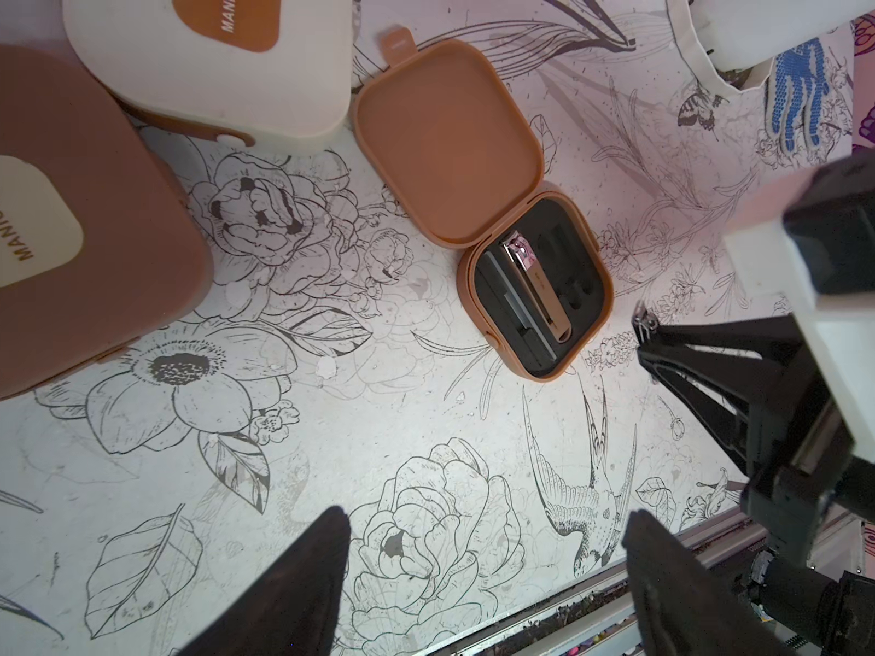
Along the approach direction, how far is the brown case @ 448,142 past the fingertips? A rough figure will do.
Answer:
Something like 21 centimeters.
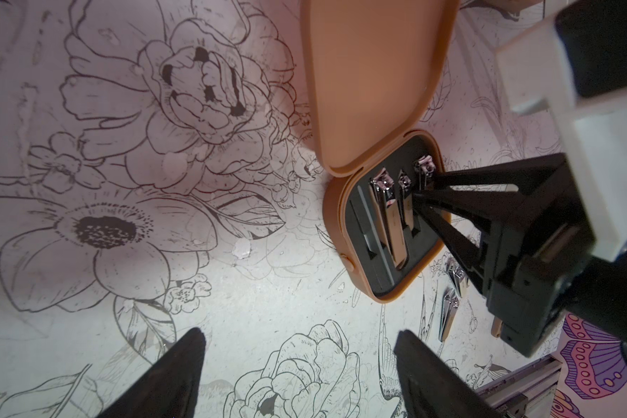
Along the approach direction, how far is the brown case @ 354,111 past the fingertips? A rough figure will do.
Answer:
Something like 10 centimeters.
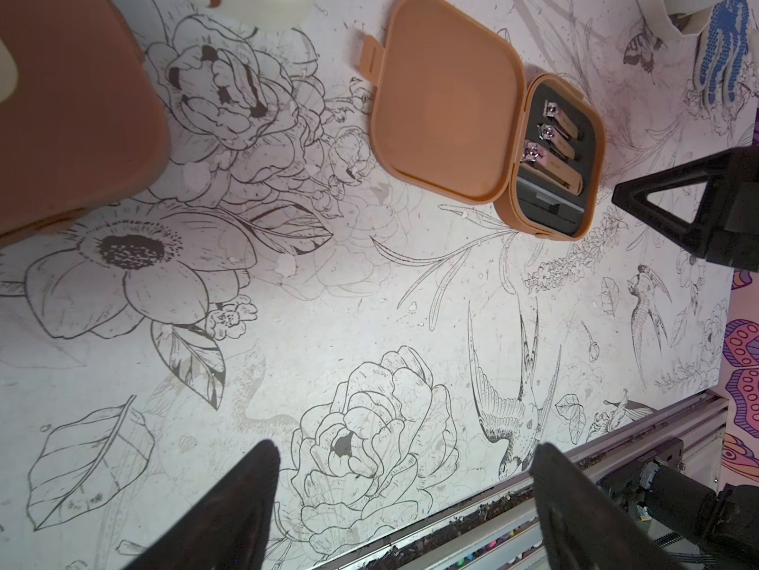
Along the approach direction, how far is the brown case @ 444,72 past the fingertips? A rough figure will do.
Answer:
Something like 19 centimeters.
